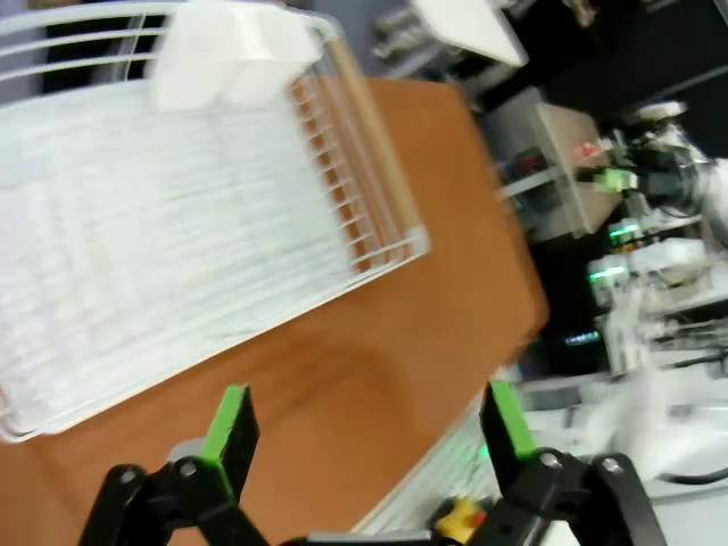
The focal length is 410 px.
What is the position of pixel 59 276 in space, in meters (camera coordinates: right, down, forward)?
(-0.278, -0.002, 0.306)

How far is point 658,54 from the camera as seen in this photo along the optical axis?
120.60 inches

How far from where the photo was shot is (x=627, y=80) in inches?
136.23

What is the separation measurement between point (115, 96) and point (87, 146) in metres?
0.073

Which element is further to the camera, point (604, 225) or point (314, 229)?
point (604, 225)

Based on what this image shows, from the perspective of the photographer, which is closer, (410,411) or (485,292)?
(410,411)

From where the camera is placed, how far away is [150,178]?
0.387 m

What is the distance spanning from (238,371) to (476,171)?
2.183ft

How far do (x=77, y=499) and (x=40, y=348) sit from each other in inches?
5.46

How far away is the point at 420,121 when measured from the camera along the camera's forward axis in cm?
74.8

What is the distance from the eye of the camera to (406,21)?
217.2 centimetres

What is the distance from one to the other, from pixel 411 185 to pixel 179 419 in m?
0.507

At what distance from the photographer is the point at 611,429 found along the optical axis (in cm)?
68.2

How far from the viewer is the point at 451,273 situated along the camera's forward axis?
70.2 centimetres

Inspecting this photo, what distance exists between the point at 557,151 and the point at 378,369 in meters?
1.484

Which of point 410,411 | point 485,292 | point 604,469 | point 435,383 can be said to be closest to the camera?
point 604,469

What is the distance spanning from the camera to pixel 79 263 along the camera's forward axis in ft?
1.054

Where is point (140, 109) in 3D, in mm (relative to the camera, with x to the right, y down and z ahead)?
(-250, -190, 388)

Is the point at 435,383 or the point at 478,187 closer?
the point at 435,383

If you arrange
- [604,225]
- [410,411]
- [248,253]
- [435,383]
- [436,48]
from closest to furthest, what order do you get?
[248,253] → [410,411] → [435,383] → [436,48] → [604,225]

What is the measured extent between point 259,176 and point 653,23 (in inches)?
186.69

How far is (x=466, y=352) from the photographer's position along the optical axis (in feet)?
2.246

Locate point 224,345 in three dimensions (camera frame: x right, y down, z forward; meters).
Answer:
(-0.138, 0.065, 0.389)
